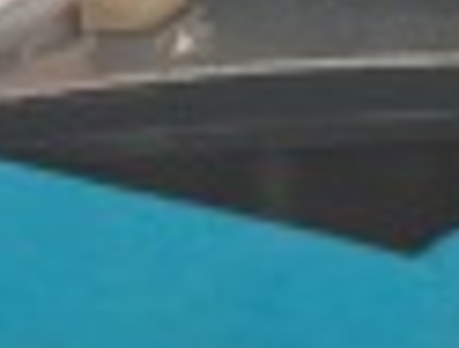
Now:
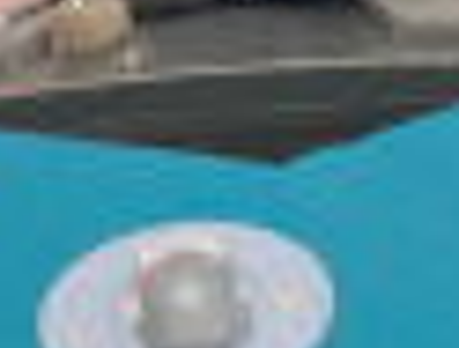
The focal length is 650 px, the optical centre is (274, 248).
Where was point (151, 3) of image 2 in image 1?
out of view
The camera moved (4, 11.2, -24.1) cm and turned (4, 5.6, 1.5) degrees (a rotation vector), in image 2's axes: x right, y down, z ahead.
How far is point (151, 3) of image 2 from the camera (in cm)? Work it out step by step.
Same point in image 1: out of view, so can't triangulate
Depth ≈ 118.7 cm
